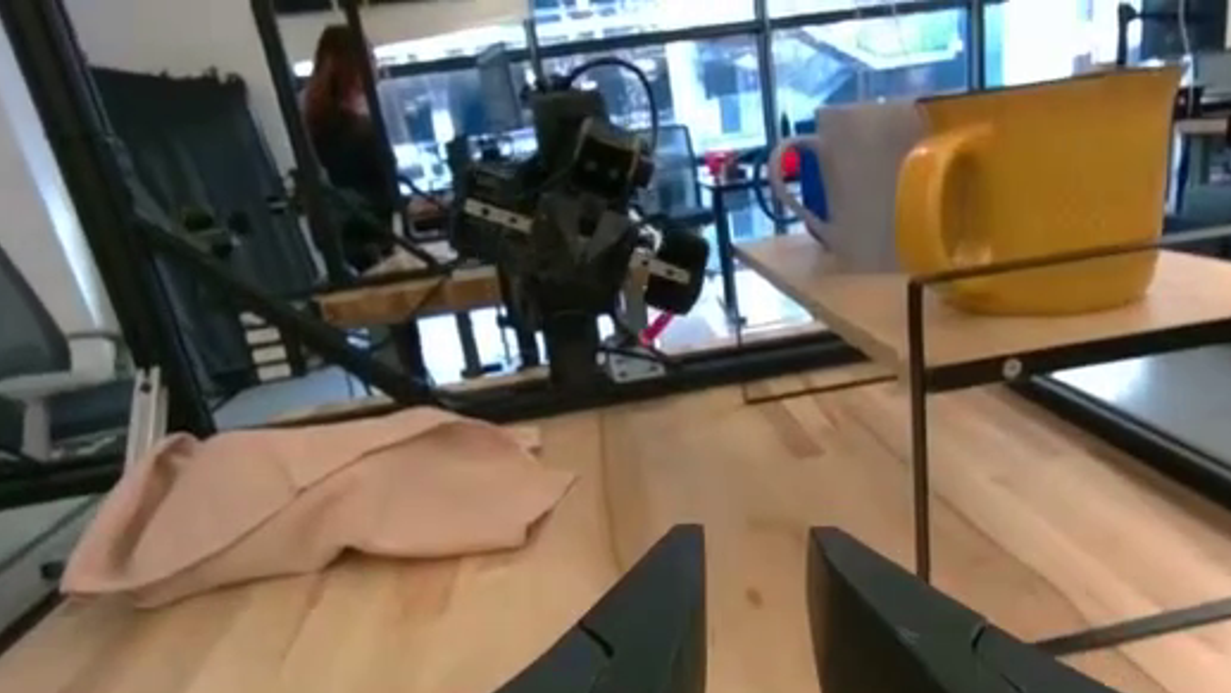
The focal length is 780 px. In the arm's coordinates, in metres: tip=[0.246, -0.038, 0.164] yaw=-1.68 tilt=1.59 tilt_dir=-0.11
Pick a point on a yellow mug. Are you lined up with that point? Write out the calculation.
Yellow mug: pixel (1034, 167)
Where the gripper would land if lowered straight down: below the image
Offset right in the image ~ 0.134 m
Offset up in the image ~ 0.246 m
Image right, in the arm's axes = (cos(yaw), sin(yaw)) = (cos(-1.68), sin(-1.68)) = (-0.109, -0.994)
Image up, in the arm's axes = (-sin(yaw), cos(yaw)) = (0.994, -0.109)
Move = offset right * image right + offset up * image up = 0.134 * (-0.109, -0.994) + 0.246 * (0.994, -0.109) = (0.230, -0.160) m
Goal = tip + move = (0.246, -0.038) + (0.230, -0.160) = (0.476, -0.198) m
Distance to move = sqrt(0.230**2 + (-0.160)**2) = 0.280 m
Lined up (within 0.02 m)? 0.280 >= 0.02, so no
